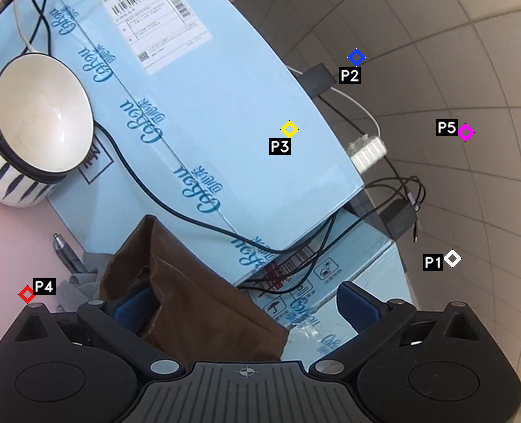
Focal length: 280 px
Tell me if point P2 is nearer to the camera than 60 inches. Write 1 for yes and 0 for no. 0
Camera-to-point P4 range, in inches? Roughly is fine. 5 inches
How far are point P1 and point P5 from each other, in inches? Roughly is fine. 76 inches
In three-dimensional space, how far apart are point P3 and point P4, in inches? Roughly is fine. 10 inches
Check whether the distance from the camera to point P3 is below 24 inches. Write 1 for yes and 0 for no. 1
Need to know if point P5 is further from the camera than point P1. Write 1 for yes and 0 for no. 0
